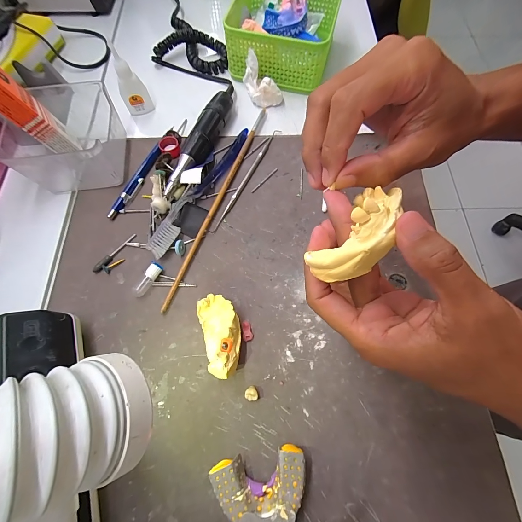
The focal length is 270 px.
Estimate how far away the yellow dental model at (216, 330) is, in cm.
23.4
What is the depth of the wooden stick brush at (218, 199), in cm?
29.8
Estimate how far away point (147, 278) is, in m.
0.256
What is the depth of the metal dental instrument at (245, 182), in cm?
30.9
